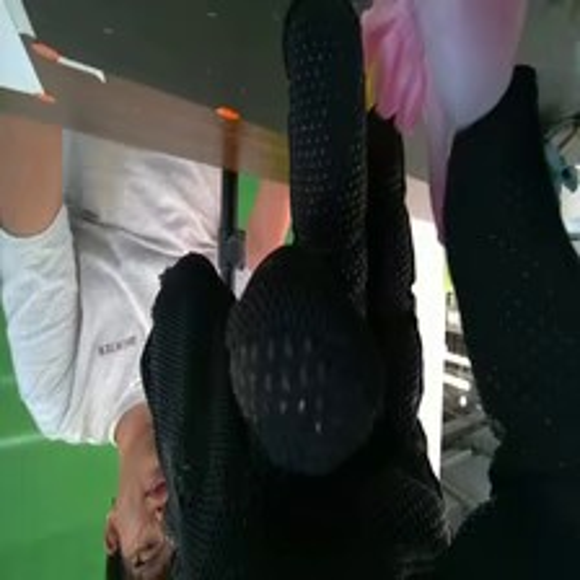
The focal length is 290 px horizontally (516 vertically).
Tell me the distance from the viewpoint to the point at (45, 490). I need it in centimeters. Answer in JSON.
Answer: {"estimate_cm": 101.2}
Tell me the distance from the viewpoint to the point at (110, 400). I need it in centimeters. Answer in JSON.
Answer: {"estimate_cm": 65.7}
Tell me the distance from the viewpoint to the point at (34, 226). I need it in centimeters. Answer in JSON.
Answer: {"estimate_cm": 47.7}
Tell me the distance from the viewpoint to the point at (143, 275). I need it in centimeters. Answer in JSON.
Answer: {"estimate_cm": 62.7}
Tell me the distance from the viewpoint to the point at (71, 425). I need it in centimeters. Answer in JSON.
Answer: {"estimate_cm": 61.7}
